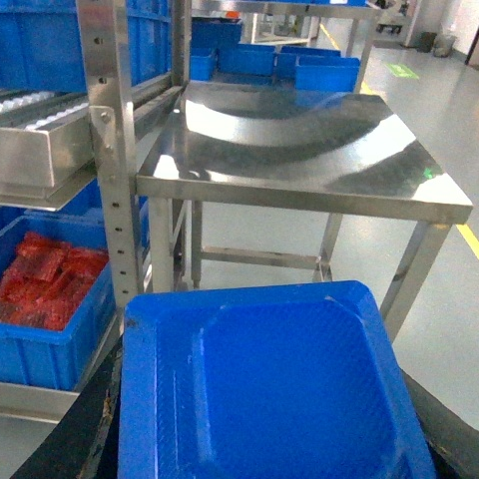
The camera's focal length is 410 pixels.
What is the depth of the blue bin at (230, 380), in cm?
6.6
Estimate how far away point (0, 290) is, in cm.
95.8
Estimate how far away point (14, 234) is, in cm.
111.7
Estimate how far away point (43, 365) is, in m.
0.785
